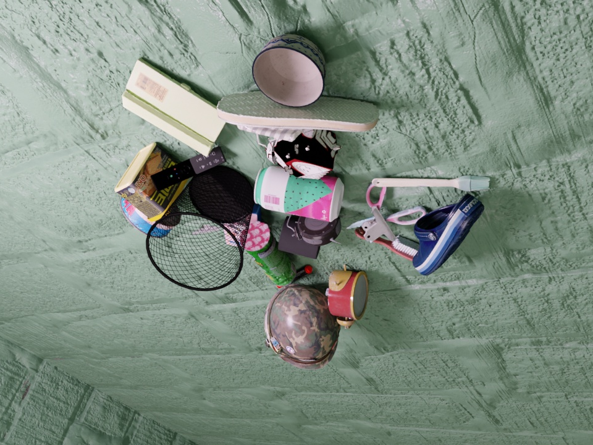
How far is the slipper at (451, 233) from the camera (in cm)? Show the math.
Edges: (474, 196), (413, 265)
Actual size across the line of sight ≈ 18.1 cm
Apparent size = √((474 − 413)² + (265 − 196)²) = 92 px
Focal length ≈ 570 px
Distance = focal length × actual size ÷ apparent size = 570 × 18.1 ÷ 92 = 112.1 cm
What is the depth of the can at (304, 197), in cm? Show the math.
Edges: (254, 185), (342, 202)
Actual size across the line of sight ≈ 17.7 cm
Apparent size = √((342 − 254)² + (202 − 185)²) = 90 px
Distance = focal length × actual size ÷ apparent size = 570 × 17.7 ÷ 90 = 112.1 cm
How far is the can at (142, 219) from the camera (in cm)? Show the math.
Edges: (120, 201), (170, 232)
Actual size across the line of sight ≈ 13.2 cm
Apparent size = √((170 − 120)² + (232 − 201)²) = 59 px
Distance = focal length × actual size ÷ apparent size = 570 × 13.2 ÷ 59 = 127.5 cm
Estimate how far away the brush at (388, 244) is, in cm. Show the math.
Edges: (356, 228), (415, 254)
Actual size across the line of sight ≈ 14.1 cm
Apparent size = √((415 − 356)² + (254 − 228)²) = 64 px
Distance = focal length × actual size ÷ apparent size = 570 × 14.1 ÷ 64 = 125.6 cm
